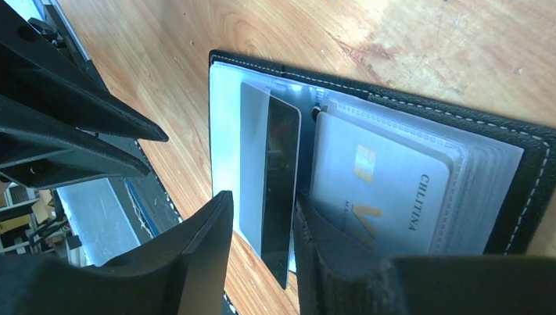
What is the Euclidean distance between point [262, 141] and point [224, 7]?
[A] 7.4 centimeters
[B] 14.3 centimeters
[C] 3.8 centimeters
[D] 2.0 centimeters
A
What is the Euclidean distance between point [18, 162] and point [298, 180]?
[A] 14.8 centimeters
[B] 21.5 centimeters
A
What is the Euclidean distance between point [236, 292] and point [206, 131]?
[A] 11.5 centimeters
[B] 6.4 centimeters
A
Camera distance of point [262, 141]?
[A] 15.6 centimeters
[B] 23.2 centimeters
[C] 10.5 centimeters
A
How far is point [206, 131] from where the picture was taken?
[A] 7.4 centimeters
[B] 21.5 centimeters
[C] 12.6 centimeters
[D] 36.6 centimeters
B
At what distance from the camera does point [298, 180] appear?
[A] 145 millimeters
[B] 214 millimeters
A
